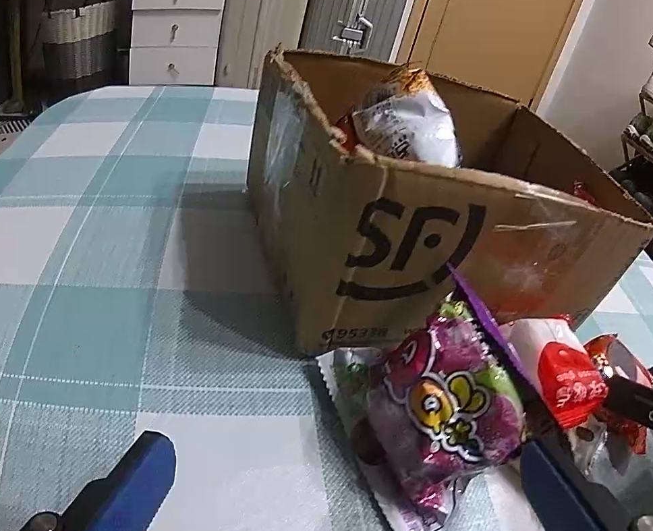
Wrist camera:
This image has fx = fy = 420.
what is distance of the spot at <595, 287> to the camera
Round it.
0.22 m

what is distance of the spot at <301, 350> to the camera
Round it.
0.21 m

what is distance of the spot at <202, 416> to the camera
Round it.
0.17 m

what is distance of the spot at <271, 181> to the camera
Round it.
0.24 m

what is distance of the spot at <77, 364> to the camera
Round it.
0.18 m

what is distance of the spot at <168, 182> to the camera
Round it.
0.32 m

